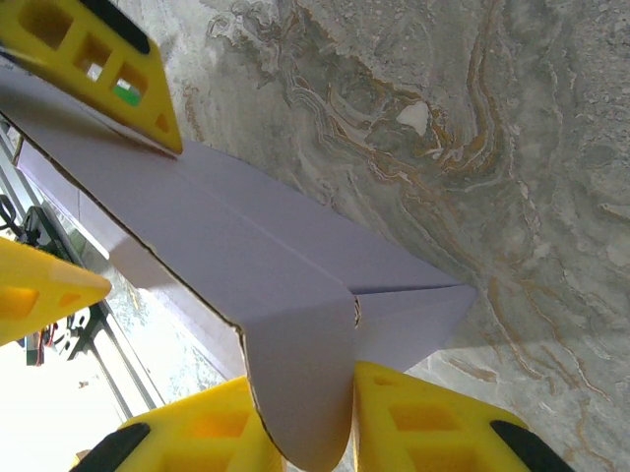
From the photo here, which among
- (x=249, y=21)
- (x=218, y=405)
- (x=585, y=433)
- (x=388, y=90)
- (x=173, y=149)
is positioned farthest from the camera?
(x=249, y=21)

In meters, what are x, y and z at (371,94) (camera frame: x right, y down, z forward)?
(0.036, -0.093, 0.252)

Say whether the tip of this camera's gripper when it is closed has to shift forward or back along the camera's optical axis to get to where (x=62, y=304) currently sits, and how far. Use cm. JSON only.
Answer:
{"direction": "forward", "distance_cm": 3.4}

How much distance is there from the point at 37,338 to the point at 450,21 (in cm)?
49.6

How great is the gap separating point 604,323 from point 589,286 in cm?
1.7

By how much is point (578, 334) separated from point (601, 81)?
124 mm

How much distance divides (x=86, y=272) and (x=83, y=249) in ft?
1.04

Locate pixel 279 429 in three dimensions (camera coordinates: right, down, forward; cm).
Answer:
(-0.7, 3.6, 7.1)

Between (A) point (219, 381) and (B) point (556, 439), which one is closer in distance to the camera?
(B) point (556, 439)

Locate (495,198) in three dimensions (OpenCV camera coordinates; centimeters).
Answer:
(9.6, -2.1, 20.6)

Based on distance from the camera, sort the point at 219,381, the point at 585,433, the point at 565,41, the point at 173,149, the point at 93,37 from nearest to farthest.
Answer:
the point at 93,37
the point at 173,149
the point at 585,433
the point at 565,41
the point at 219,381

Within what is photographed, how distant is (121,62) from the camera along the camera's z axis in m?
0.12

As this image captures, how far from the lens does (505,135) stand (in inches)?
8.15

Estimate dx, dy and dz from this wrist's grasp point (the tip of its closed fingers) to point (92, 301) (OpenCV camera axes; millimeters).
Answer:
(-81, -12, 42)

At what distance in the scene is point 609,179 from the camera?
7.11 inches

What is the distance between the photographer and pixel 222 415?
0.234 feet

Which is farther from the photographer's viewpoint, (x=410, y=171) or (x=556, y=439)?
(x=410, y=171)

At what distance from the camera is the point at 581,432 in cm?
17.5

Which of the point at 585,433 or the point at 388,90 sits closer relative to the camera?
the point at 585,433

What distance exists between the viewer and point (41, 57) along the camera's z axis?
0.10 meters

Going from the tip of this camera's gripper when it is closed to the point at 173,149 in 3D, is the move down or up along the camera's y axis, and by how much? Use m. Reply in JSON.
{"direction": "up", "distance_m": 0.067}

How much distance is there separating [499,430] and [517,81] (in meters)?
0.20

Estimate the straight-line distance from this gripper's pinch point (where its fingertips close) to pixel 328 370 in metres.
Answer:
0.01

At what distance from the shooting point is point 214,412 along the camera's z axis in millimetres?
71

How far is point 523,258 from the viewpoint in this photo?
196 millimetres

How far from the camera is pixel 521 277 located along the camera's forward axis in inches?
7.69
